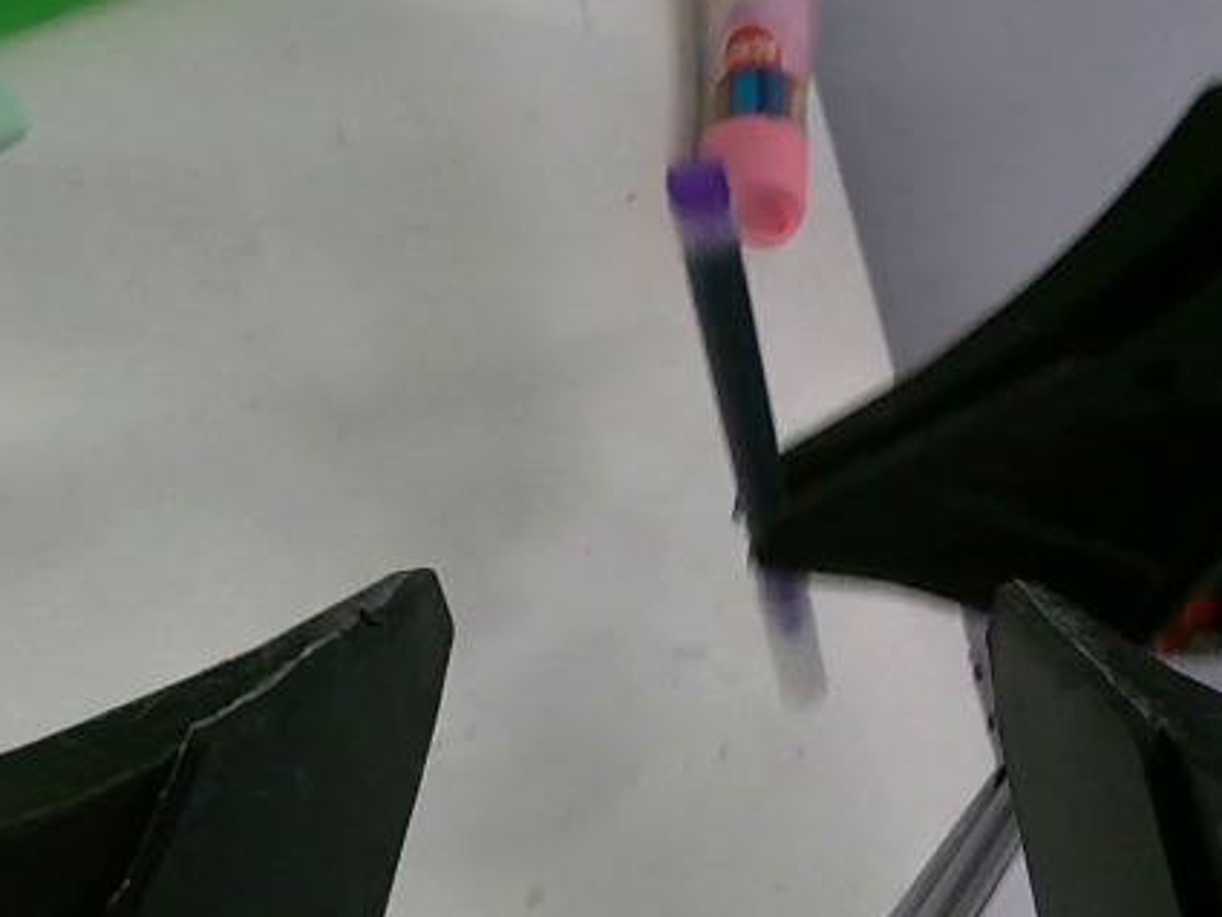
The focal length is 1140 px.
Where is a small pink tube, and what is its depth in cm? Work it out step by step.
Pixel: (759, 61)
Endpoints: (704, 85), (808, 89)
Span in pixels = sqrt((808 - 704)^2 + (89 - 85)^2) = 104 px
Real span: about 4.1 cm
Distance from the camera = focal length * real span / span in pixels = 1140 * 4.1 / 104 = 44.9 cm
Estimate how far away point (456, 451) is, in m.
0.308
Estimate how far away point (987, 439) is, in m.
0.200
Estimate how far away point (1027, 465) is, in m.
0.203
